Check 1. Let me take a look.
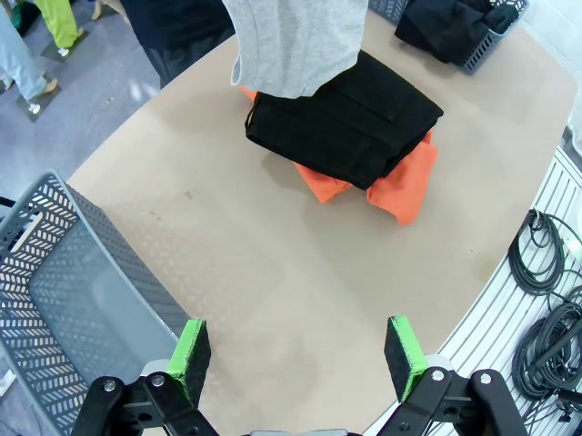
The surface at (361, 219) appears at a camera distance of 44.5cm.
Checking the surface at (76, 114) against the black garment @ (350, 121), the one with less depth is the black garment @ (350, 121).
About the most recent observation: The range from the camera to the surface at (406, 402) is 8.2cm.
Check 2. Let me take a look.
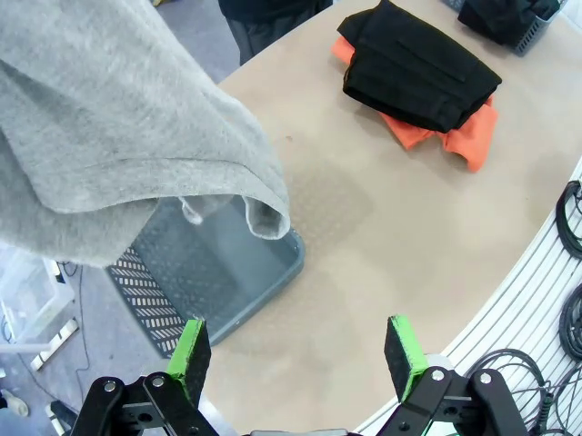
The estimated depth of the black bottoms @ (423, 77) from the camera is 43.5cm.
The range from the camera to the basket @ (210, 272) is 49.0cm.
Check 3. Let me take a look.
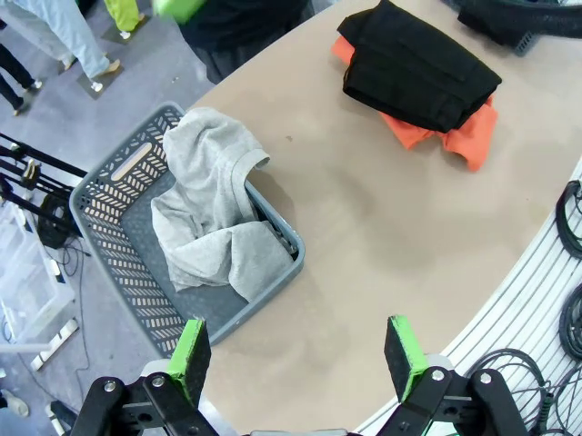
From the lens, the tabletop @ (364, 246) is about 47.3cm away.
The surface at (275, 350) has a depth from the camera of 45.4cm.
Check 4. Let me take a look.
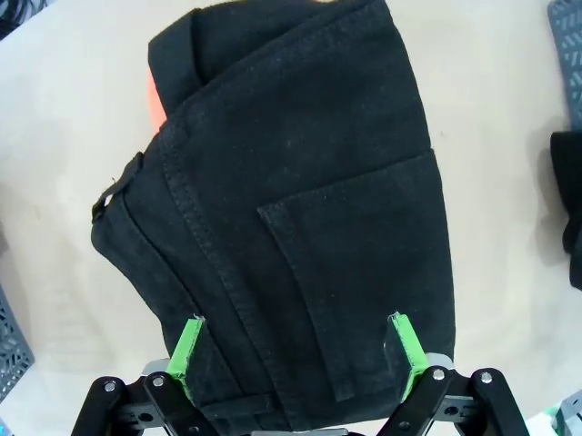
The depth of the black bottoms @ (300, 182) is 14.4cm.
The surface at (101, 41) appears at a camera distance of 20.8cm.
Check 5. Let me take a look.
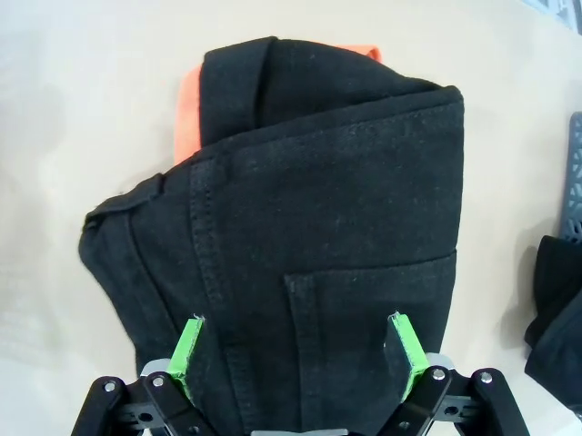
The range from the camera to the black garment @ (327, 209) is 12.8cm.
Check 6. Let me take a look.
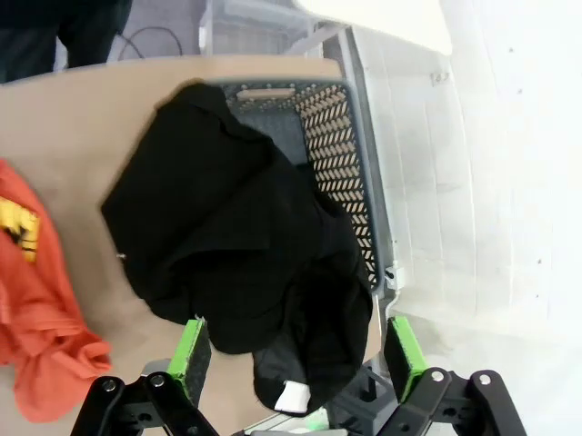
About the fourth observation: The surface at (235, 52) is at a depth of 13.6cm.
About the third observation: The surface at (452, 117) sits 41.1cm from the camera.
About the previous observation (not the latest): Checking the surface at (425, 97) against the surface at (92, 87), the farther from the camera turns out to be the surface at (92, 87).
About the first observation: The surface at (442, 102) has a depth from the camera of 49.5cm.
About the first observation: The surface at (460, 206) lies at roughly 44.9cm from the camera.
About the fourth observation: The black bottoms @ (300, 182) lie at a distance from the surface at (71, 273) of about 24.6cm.
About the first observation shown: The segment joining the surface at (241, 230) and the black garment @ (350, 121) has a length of 20.2cm.
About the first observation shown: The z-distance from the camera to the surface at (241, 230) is 44.3cm.
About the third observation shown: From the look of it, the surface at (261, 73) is 57.3cm from the camera.
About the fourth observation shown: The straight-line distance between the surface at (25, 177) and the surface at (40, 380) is 26.7cm.
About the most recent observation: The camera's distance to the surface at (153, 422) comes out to 9.0cm.
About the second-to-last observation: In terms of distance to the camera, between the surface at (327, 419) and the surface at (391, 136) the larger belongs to the surface at (327, 419).
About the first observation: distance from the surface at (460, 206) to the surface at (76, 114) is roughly 189.4cm
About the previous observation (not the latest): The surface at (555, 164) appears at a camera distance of 23.6cm.
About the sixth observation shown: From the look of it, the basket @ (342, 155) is 46.5cm from the camera.
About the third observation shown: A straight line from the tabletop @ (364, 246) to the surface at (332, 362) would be 17.5cm long.
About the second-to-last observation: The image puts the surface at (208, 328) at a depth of 14.1cm.
